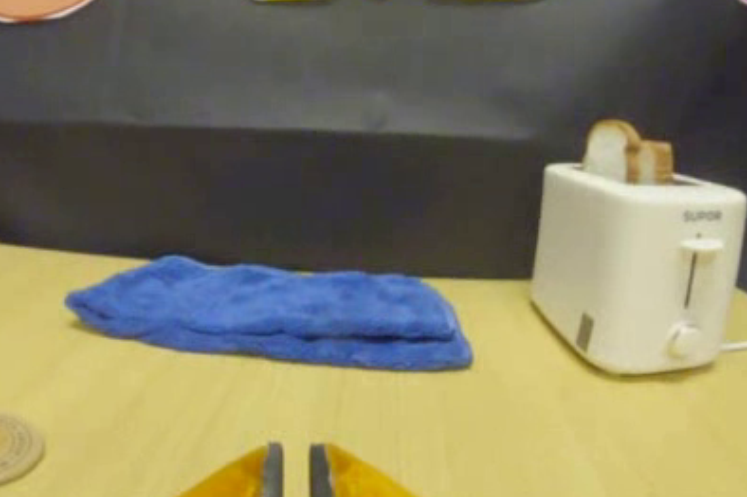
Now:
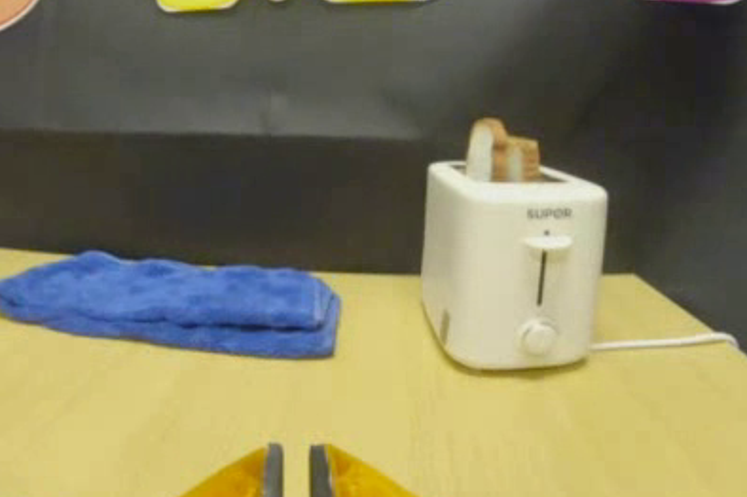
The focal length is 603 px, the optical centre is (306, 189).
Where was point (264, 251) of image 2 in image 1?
[358, 254]
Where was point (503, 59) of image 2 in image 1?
[613, 60]
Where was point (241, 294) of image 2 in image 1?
[361, 303]
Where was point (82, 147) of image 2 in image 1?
[160, 142]
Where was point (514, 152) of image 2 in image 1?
[647, 155]
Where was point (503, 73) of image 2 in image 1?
[614, 74]
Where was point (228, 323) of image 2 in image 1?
[356, 334]
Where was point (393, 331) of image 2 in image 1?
[515, 337]
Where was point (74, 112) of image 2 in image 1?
[152, 105]
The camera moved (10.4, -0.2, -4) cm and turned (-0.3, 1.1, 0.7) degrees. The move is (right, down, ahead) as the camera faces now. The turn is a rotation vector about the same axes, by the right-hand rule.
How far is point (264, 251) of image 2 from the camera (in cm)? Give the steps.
Same point in image 1: (358, 254)
Lens distortion: too large to triangulate
Depth ≈ 73.5 cm
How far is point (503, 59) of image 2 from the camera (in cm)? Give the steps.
Same point in image 1: (613, 60)
Lens distortion: too large to triangulate
Depth ≈ 62.3 cm
